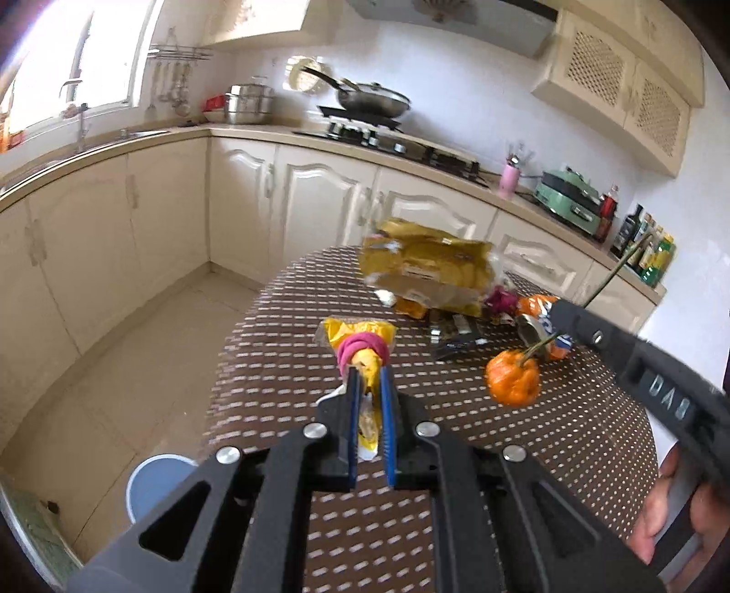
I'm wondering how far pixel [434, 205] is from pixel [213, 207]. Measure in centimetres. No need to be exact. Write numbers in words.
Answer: one hundred three centimetres
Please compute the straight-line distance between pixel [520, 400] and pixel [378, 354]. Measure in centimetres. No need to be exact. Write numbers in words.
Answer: ten centimetres
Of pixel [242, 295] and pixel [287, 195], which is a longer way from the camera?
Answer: pixel [242, 295]
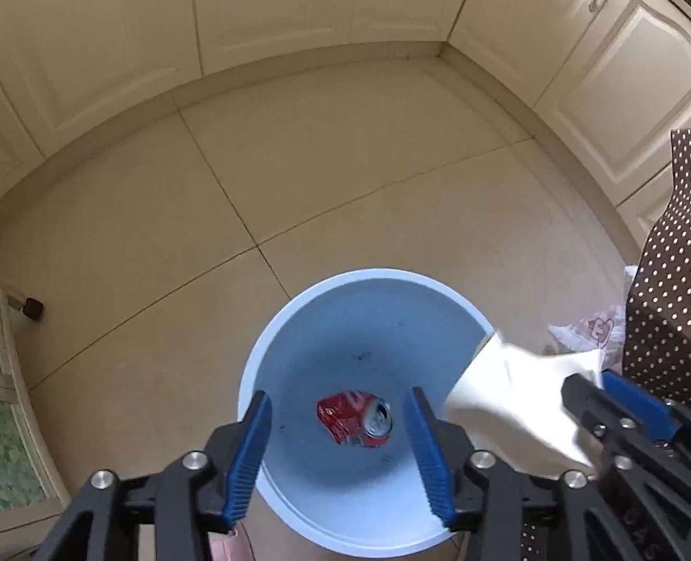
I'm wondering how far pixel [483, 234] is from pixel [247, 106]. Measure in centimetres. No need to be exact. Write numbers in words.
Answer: sixty-four centimetres
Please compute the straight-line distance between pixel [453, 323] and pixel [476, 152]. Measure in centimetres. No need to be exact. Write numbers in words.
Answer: sixty-eight centimetres
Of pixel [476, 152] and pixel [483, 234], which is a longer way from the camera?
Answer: pixel [476, 152]
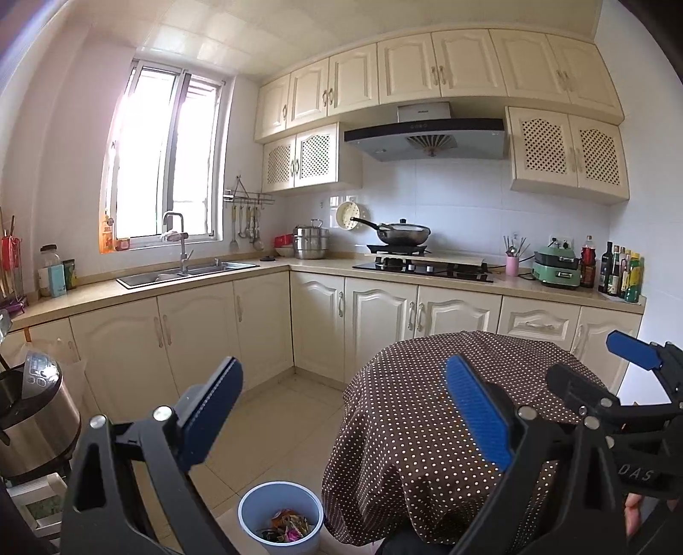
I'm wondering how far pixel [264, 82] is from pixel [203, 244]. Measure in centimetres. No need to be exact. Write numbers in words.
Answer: one hundred fifty-three centimetres
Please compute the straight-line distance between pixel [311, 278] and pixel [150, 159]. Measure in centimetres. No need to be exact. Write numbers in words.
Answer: one hundred forty-three centimetres
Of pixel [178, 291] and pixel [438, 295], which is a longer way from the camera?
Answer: pixel [438, 295]
